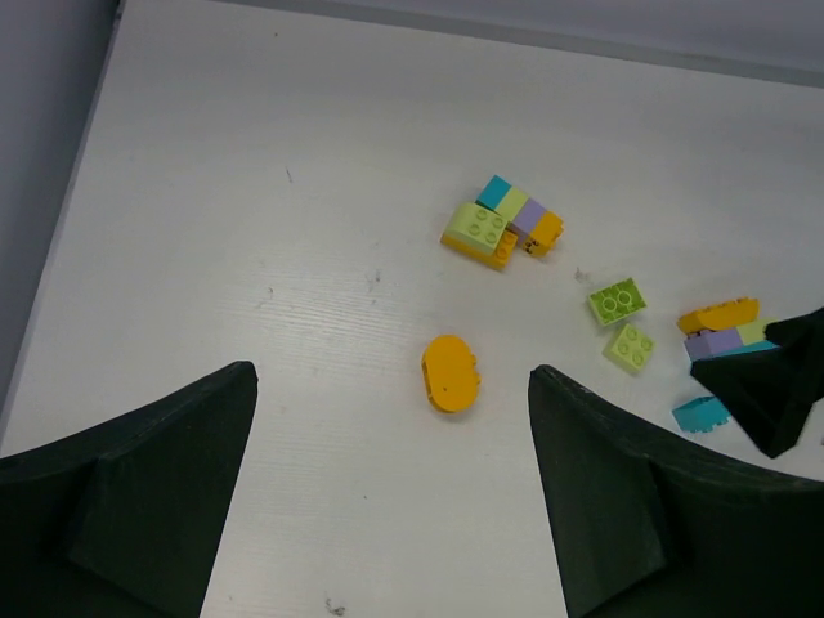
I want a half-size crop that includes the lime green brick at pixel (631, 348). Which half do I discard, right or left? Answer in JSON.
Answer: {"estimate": "left"}
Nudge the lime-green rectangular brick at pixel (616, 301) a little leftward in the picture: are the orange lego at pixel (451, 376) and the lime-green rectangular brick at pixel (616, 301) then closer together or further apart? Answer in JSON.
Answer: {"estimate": "closer together"}
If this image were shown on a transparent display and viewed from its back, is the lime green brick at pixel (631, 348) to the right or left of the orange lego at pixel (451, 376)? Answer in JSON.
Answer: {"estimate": "left"}
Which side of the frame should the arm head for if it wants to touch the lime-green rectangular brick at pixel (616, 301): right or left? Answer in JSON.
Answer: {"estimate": "right"}
